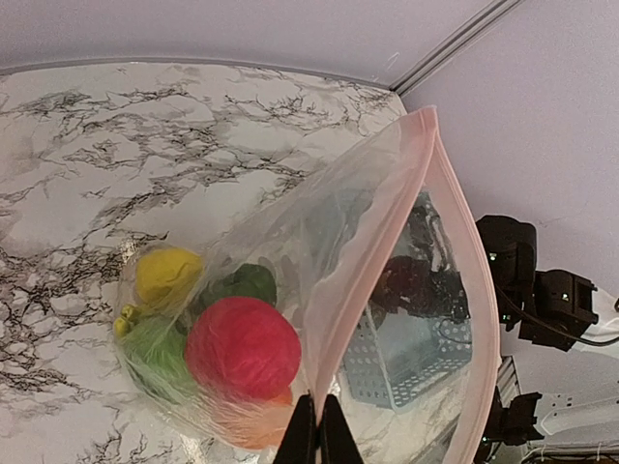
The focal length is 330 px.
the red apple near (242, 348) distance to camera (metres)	0.192
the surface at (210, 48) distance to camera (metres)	0.460
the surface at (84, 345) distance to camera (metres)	0.259
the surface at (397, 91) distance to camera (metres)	0.751
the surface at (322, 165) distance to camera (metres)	0.515
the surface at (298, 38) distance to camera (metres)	0.507
